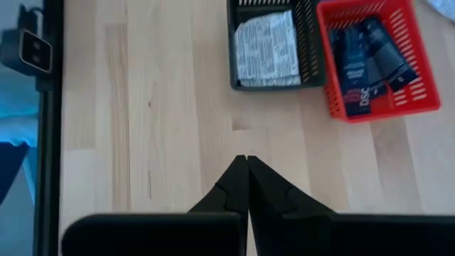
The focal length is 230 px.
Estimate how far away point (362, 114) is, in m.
0.298
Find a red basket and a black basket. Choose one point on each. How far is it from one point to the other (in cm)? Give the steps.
Red basket: at (411, 49), depth ≈ 27.6 cm
Black basket: at (312, 43), depth ≈ 28.4 cm
Offset in the image plane ≈ 11.8 cm
Depth offset = 28.4 - 27.6 = 0.8 cm
Total distance = √(offset in the image plane² + depth offset²) = √(11.8² + 0.8²) = 11.8 cm
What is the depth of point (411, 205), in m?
0.295
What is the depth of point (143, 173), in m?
0.303
